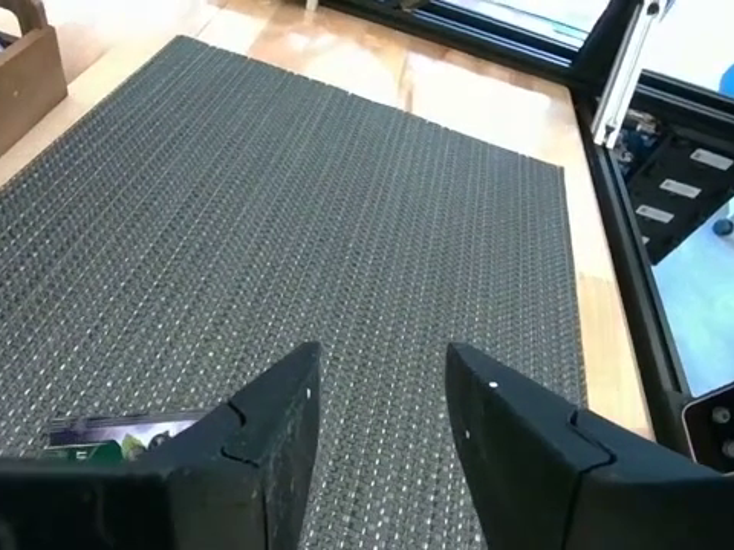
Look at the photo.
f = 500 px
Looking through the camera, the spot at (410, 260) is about 336mm away.
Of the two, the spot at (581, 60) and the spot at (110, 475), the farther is the spot at (581, 60).
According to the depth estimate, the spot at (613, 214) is 432mm from the camera.
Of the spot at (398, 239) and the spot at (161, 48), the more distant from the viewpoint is the spot at (161, 48).
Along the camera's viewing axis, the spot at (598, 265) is 391mm out.
